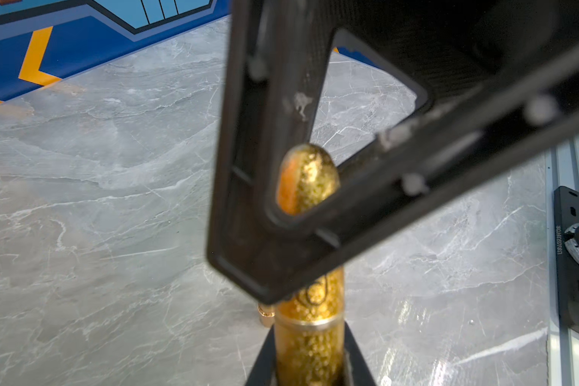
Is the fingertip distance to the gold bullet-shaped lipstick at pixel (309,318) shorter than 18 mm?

no

